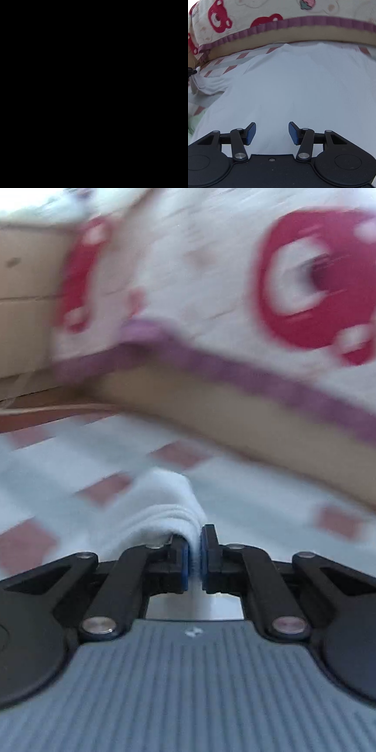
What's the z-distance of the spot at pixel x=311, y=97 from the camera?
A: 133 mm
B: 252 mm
B: 252 mm
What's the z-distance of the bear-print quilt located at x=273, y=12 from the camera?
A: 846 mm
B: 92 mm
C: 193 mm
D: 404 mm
D: 404 mm
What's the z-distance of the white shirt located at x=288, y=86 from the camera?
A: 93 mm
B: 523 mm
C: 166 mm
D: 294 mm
D: 294 mm
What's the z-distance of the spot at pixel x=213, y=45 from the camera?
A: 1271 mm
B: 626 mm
B: 626 mm
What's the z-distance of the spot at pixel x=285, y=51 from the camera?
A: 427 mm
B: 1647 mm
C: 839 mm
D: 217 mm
A: 427 mm
